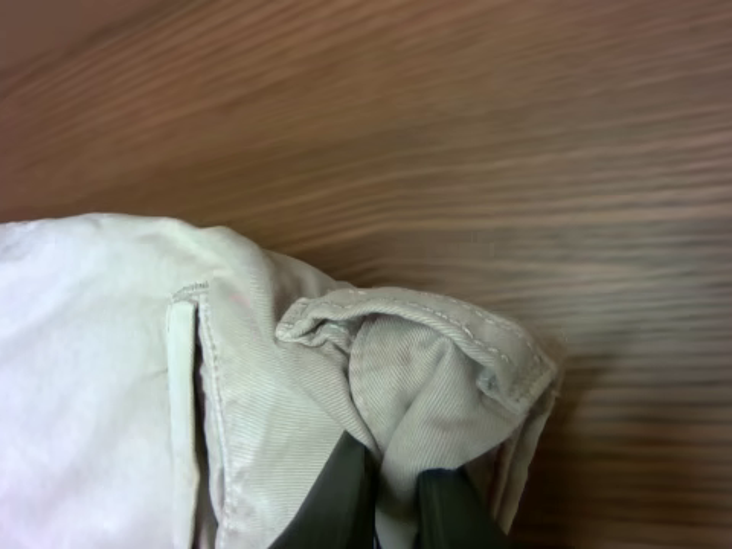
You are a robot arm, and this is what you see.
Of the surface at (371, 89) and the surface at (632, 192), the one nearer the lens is the surface at (632, 192).
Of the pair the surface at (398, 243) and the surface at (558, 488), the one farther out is the surface at (398, 243).
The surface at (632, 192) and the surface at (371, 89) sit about 4.3 inches from each other.
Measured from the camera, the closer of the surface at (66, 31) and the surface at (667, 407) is the surface at (667, 407).
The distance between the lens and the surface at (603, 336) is 5.8 inches.
